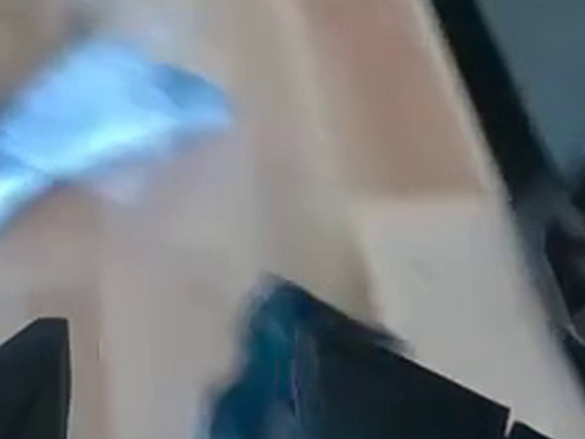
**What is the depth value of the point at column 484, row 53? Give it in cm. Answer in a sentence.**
Seen from the camera, the point at column 484, row 53 lies at a depth of 34.2 cm.

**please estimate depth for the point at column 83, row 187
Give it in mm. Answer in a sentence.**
The range from the camera to the point at column 83, row 187 is 284 mm.

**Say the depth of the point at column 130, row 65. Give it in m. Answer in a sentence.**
From where the picture was taken, the point at column 130, row 65 is about 0.320 m away.

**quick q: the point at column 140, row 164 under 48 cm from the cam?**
yes

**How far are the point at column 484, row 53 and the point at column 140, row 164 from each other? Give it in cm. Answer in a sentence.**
Between the point at column 484, row 53 and the point at column 140, row 164, the distance is 14.5 cm.

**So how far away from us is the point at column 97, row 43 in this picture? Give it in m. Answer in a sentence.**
The point at column 97, row 43 has a depth from the camera of 0.326 m.

